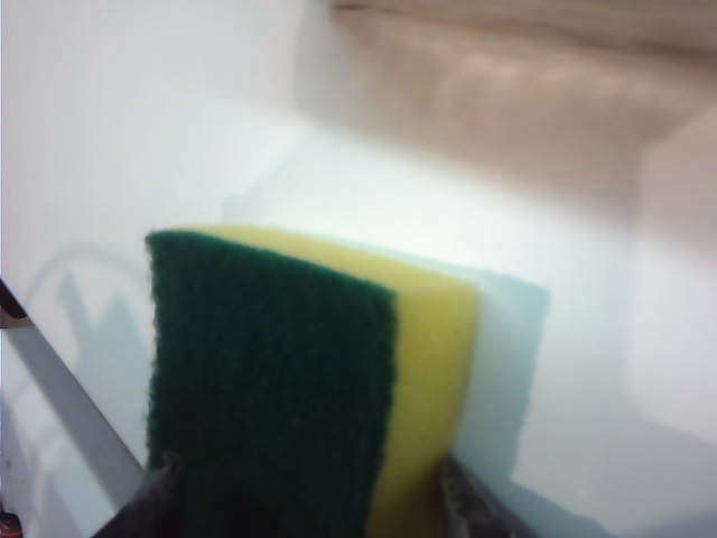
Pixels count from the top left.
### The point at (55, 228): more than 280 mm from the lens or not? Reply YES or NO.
NO

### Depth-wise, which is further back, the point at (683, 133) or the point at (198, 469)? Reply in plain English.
The point at (198, 469), by depth.

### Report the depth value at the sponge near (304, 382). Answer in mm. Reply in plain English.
Approximately 88 mm.

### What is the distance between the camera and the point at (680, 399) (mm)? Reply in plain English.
Roughly 73 mm from the viewpoint.

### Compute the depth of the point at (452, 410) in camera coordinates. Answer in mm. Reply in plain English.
Roughly 93 mm from the viewpoint.

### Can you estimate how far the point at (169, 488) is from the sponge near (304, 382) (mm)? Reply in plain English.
Roughly 28 mm in a straight line.

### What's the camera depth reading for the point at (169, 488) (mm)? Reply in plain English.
Roughly 86 mm from the viewpoint.

